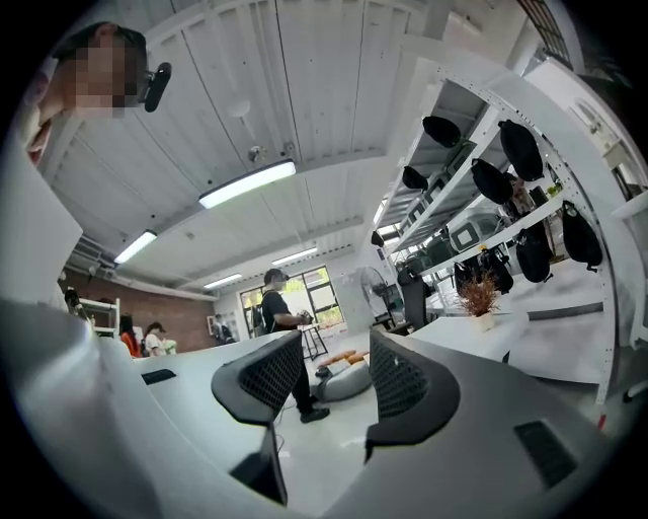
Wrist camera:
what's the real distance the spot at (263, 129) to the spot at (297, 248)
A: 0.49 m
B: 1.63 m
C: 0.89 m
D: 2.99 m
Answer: D
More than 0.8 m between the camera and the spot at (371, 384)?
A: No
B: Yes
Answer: B
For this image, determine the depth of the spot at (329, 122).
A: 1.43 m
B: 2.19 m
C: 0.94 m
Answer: A
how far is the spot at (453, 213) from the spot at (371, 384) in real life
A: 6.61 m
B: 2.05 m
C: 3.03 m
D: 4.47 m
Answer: B
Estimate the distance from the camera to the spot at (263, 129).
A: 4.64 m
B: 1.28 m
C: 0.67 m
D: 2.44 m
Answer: B
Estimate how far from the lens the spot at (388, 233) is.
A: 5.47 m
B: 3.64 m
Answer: A
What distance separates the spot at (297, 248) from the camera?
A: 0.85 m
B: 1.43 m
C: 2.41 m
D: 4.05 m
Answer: D
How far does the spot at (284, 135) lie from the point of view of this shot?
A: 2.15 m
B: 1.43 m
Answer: B
